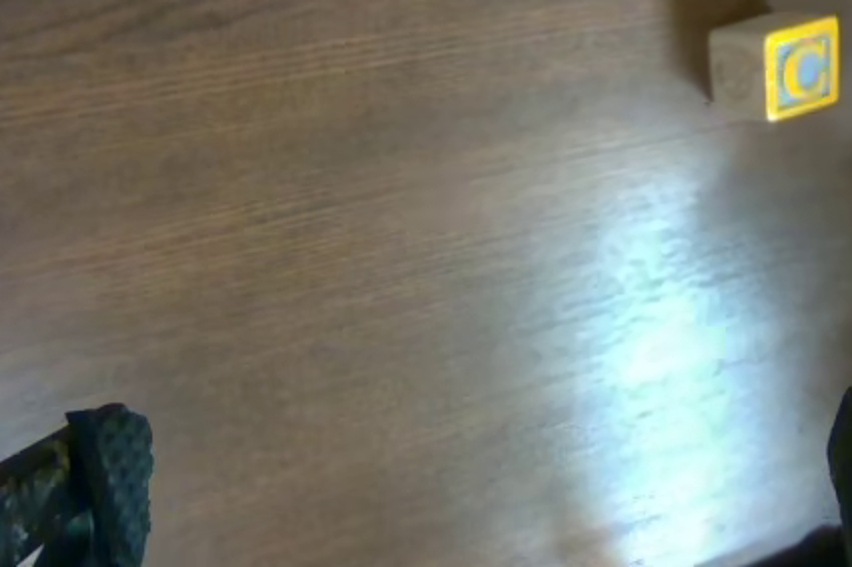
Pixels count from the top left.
How much should the hand move in the plane normal to the approach direction to point right at the block near (774, 53), in meters? Reply in plain English. 0.101 m to the right and 0.024 m up in the gripper frame.
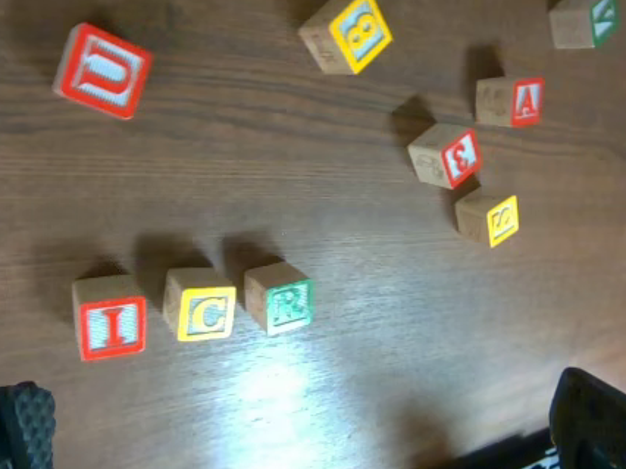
How much should the hand move in the plane normal to the approach direction to point right at the block near (105, 65), in meters? Reply in plain English. 0.074 m to the left and 0.050 m up in the gripper frame.
